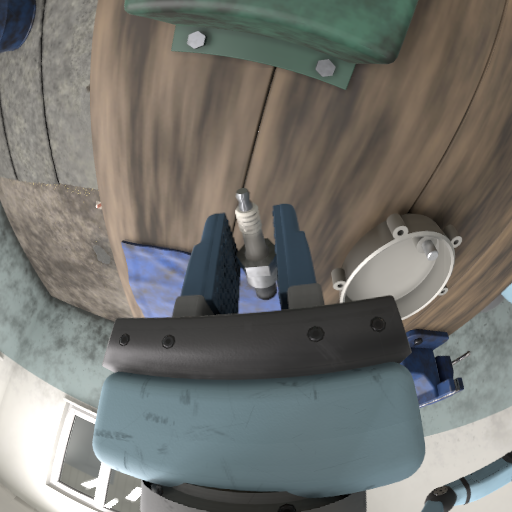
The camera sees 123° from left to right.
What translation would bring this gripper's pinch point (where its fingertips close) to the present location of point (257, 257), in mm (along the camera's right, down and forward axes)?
(1, 12, -7)

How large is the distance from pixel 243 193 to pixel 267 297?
74 mm

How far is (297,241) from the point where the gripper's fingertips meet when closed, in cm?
4.1

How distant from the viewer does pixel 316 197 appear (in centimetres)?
20.4

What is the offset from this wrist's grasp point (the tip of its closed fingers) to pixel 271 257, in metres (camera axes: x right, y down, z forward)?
(0.009, 0.012, -0.006)

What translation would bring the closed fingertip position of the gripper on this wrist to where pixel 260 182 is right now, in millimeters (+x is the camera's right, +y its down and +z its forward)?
(4, -52, 69)

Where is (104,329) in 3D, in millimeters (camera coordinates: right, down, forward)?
(-1779, 863, 2329)

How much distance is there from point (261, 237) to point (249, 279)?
0.03 metres

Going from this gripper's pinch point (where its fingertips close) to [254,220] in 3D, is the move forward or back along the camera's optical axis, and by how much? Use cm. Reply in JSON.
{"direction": "back", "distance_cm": 2.2}

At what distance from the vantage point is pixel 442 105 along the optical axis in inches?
4.83

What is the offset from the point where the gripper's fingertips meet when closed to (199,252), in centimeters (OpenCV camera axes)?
(-2.4, 1.0, -3.1)

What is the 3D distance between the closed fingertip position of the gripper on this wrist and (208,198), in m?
0.10

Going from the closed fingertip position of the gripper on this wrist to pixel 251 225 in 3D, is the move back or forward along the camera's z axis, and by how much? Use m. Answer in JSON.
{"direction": "back", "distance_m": 0.021}

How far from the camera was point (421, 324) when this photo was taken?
1.119 feet

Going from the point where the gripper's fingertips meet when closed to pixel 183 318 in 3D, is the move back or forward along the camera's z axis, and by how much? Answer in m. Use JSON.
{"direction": "back", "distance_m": 0.060}

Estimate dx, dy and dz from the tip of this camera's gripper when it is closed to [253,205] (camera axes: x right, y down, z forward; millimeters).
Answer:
(-1, -12, -23)

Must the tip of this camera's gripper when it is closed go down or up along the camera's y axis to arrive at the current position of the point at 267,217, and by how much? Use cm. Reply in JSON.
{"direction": "up", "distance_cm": 2.5}

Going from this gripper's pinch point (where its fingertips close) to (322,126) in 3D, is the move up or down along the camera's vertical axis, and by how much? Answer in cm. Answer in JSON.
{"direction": "up", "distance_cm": 8.7}

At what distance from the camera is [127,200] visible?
22.5 centimetres
